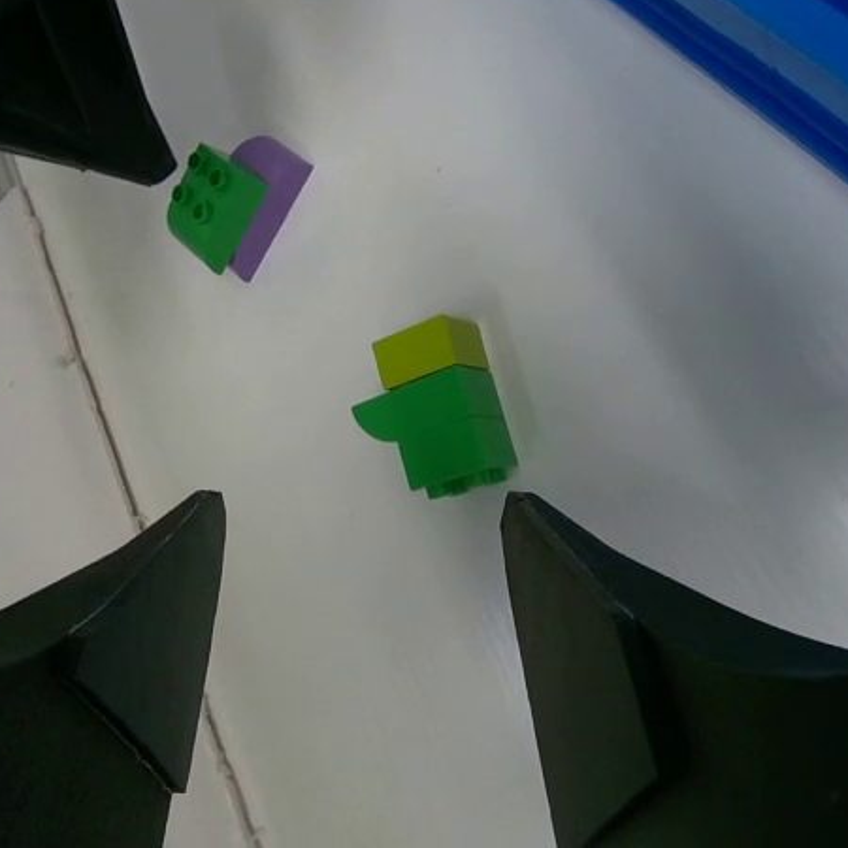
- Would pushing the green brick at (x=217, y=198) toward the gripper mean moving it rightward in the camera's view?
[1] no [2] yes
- 2
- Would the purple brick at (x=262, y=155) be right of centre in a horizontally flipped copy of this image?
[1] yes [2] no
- 1
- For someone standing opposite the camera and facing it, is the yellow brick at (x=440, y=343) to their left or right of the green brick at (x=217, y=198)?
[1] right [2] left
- 2
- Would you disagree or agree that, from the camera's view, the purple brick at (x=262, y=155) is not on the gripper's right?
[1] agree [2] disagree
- 1
